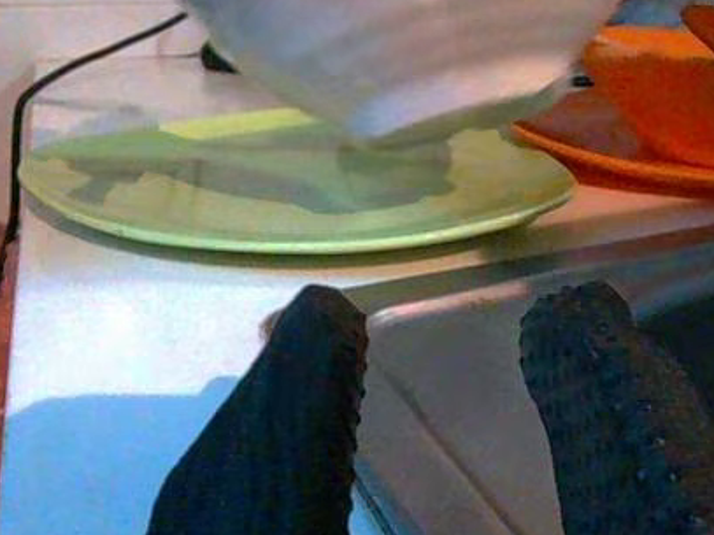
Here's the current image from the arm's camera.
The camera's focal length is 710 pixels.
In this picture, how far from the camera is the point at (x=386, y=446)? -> 15.5 centimetres
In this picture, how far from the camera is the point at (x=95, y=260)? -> 25.8 centimetres
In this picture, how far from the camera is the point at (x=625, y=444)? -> 6.7 centimetres
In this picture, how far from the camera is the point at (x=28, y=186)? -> 28.9 centimetres
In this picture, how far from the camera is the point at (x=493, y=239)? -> 26.1 centimetres
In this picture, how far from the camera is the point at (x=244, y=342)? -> 20.1 centimetres
